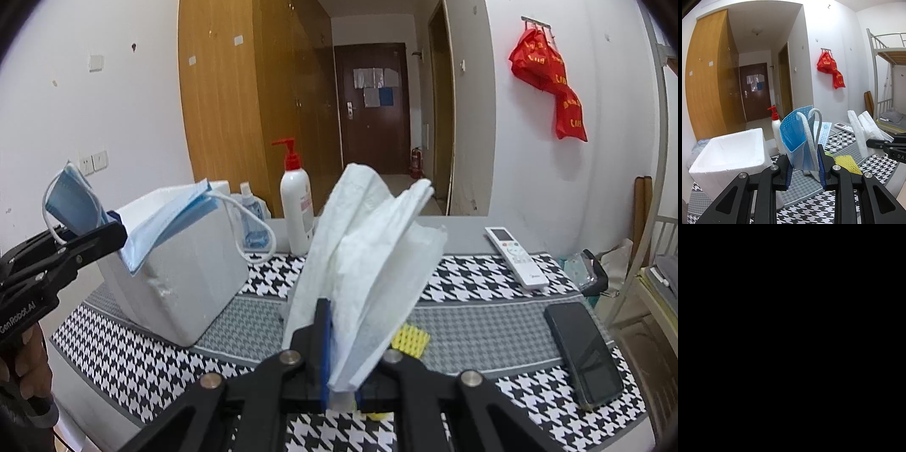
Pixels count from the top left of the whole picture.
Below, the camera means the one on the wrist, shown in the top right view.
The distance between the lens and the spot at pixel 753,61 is 336.7 centimeters.
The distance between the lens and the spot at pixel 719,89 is 113.4 centimeters.
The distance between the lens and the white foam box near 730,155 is 26.8 centimeters.
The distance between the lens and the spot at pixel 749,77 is 342.5 centimeters.
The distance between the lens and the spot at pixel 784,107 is 296.1 centimeters.
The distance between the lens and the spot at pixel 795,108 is 219.8 centimeters.
